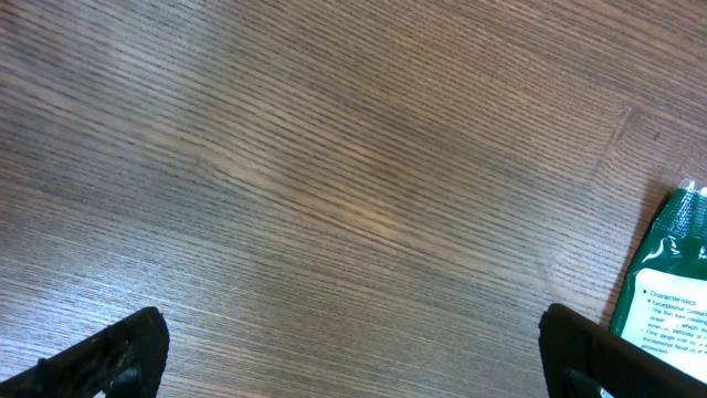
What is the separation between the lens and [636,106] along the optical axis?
15.9cm

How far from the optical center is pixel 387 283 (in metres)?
0.164

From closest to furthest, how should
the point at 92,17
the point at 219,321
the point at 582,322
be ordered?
1. the point at 582,322
2. the point at 92,17
3. the point at 219,321

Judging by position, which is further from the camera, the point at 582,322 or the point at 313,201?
the point at 313,201

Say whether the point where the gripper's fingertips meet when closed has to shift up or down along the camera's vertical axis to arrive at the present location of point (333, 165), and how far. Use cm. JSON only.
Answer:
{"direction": "up", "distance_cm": 4.8}

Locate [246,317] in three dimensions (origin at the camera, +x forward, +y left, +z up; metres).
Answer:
(0.161, 0.049, -0.053)

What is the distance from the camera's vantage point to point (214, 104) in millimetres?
142

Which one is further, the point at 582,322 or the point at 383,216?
the point at 383,216

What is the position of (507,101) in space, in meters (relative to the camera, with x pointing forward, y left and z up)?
(0.153, -0.065, 0.042)

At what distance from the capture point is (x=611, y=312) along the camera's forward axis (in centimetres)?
17.8

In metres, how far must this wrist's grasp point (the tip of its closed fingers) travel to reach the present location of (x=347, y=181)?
0.071

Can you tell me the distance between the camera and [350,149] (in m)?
0.151

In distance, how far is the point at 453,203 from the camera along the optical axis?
0.160 meters

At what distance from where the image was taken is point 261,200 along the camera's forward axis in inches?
5.95

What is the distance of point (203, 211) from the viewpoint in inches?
5.90

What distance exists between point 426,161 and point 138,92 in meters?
0.119

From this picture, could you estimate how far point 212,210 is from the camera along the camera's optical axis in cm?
15.0

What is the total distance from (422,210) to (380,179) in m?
0.024

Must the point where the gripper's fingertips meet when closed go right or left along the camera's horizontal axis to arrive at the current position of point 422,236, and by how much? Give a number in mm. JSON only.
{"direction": "right", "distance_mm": 31}

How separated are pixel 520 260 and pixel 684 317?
98 millimetres

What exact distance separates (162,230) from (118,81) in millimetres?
61

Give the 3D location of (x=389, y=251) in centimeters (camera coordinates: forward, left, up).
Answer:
(16.1, -1.5, -2.3)

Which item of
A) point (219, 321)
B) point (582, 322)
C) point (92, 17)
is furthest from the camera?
point (219, 321)

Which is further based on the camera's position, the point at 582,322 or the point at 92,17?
the point at 92,17

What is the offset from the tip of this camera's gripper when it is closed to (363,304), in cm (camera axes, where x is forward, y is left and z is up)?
(7.0, -0.5, -1.4)

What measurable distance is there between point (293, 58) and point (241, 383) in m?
0.147

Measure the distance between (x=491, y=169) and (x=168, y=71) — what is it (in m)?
0.139
